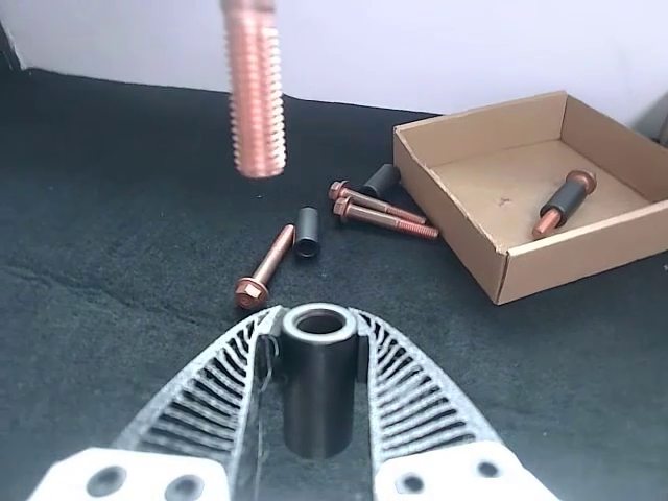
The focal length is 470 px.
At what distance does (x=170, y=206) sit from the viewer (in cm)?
37.3

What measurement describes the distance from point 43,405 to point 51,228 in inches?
6.32

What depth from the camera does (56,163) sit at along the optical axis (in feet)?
1.423

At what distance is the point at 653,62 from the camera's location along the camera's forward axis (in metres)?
0.383

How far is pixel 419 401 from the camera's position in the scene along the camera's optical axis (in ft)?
0.324

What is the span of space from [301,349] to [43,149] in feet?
1.460

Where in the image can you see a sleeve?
(318,391)

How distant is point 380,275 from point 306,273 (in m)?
0.048

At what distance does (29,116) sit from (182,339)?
0.387 metres

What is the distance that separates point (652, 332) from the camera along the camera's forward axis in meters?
0.255

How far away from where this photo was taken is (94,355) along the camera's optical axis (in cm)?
27.2

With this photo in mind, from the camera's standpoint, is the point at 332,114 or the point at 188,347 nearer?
the point at 188,347

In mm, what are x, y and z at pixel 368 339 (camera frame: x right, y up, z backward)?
(10, -24, -120)

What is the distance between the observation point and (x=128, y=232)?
0.353 meters

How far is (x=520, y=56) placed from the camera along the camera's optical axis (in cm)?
41.6

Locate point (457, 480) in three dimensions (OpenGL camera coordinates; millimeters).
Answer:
(21, -38, -77)

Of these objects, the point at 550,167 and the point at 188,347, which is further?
the point at 550,167

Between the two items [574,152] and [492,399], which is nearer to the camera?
[492,399]
